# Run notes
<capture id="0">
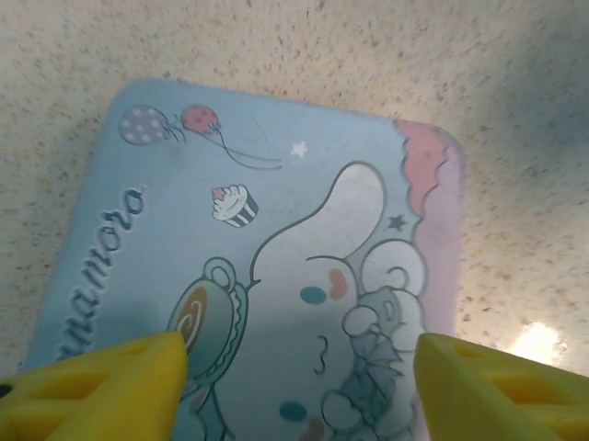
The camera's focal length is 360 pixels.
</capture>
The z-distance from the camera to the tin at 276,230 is 12cm.
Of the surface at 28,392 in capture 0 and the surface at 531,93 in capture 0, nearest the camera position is the surface at 28,392 in capture 0.
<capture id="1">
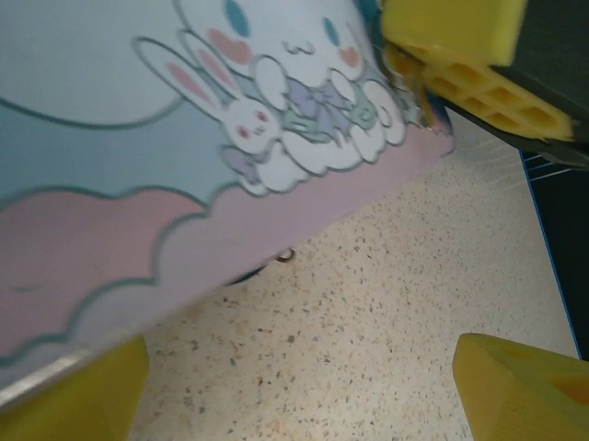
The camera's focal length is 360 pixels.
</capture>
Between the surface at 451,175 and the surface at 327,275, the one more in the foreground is the surface at 327,275.
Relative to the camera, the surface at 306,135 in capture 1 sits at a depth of 8cm.
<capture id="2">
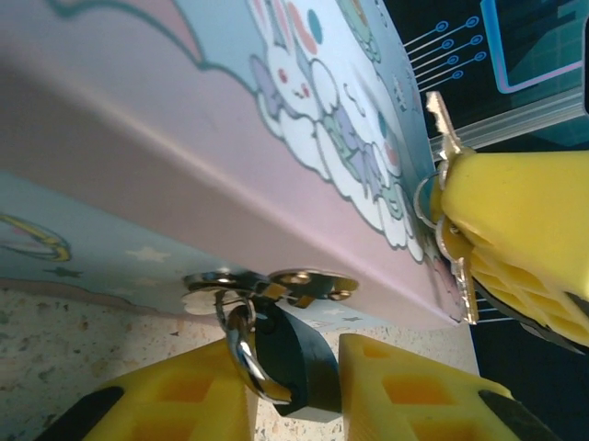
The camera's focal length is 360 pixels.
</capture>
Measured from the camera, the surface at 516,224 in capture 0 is 20cm away.
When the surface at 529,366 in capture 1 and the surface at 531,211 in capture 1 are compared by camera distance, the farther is the surface at 531,211 in capture 1.
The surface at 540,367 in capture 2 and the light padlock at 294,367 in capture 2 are 65cm apart.
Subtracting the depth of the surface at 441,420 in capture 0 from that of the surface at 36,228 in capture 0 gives 11cm.
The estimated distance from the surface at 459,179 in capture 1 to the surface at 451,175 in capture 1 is 2cm.
